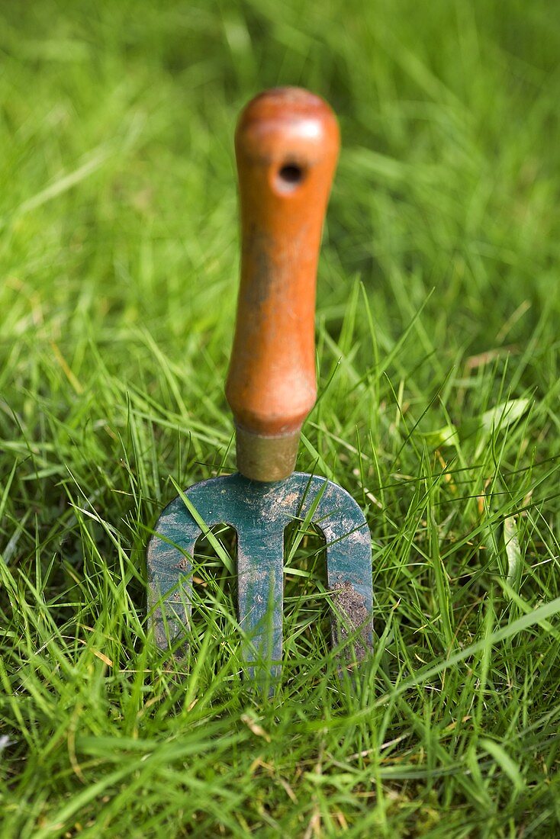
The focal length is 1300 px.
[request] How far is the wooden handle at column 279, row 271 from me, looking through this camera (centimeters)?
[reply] 45.3 cm
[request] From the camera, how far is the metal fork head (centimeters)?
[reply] 52.5 cm
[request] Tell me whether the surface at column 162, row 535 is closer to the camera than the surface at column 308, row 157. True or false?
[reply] false
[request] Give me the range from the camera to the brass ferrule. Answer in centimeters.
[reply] 49.6 cm
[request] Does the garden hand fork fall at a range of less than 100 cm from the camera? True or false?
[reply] true
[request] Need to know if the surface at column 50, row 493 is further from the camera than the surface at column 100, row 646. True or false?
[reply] true
